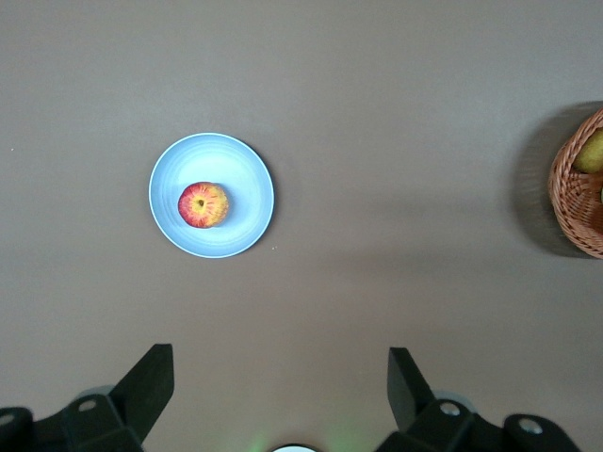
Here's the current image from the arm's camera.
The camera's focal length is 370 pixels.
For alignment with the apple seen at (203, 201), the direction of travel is left.
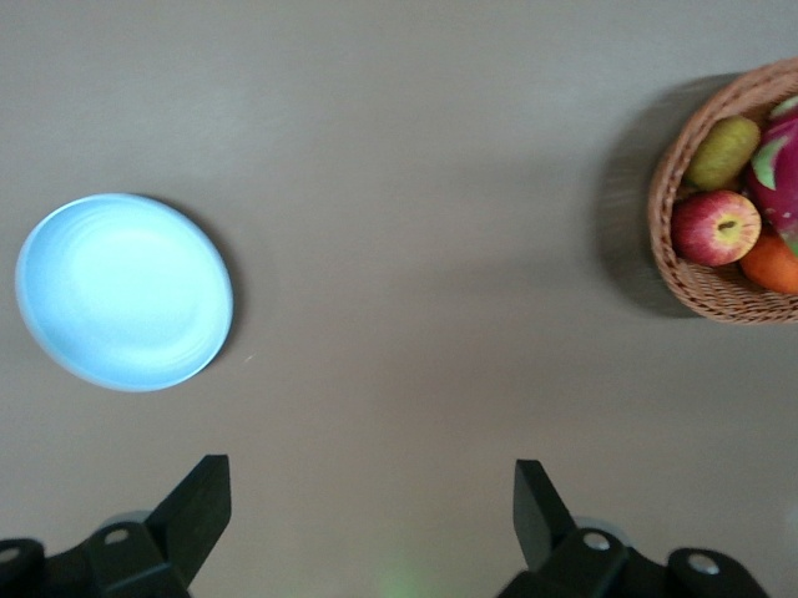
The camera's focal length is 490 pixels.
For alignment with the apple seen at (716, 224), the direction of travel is right.
